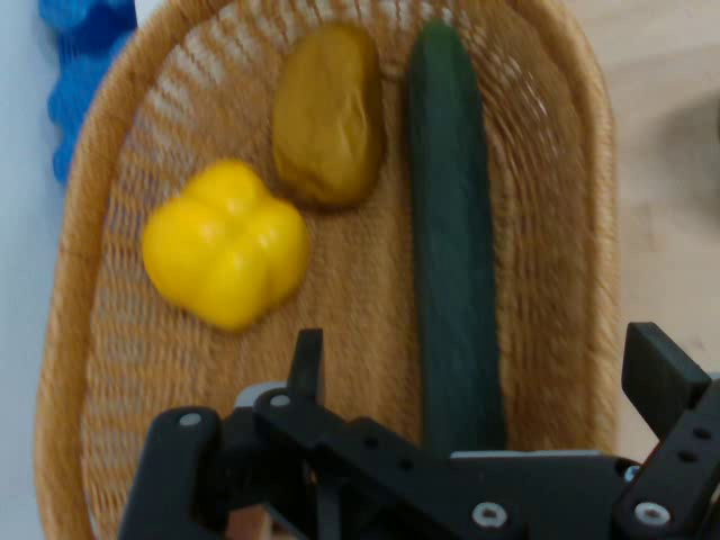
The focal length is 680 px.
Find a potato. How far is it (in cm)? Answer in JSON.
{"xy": [327, 116], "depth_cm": 33.7}
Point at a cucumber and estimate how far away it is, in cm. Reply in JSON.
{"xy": [452, 259], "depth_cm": 30.4}
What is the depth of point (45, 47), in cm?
62.0
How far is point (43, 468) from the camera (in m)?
0.33
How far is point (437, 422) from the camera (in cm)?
29.0
